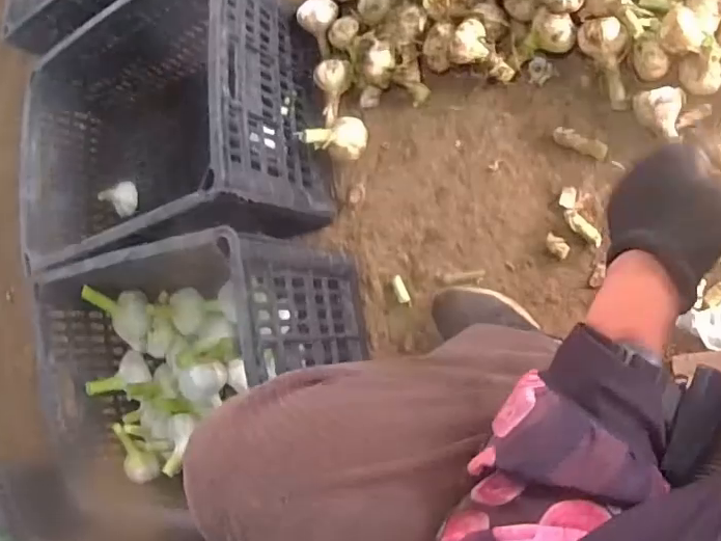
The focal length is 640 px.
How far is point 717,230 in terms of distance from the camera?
12.92 inches

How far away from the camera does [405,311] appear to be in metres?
0.78

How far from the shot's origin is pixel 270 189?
71.9cm

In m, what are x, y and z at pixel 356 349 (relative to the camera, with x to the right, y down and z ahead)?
(-0.009, 0.094, 0.786)

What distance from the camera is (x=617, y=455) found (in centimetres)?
30.5

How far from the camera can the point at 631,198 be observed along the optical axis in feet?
1.23

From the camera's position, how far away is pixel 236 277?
619mm

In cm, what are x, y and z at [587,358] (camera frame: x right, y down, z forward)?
(12.2, 5.0, 33.6)

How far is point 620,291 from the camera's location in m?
0.34

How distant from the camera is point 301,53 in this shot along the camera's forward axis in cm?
82.9

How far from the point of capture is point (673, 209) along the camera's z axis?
32.9 cm
